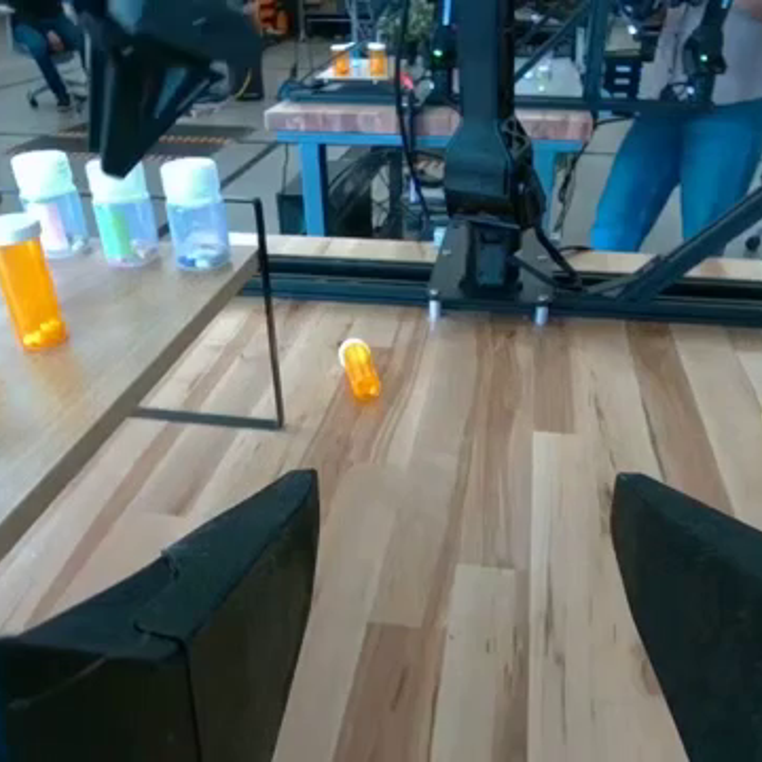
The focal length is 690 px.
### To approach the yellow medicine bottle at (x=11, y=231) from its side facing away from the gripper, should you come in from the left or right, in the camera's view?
Left

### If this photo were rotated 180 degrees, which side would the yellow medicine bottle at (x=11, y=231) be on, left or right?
Right

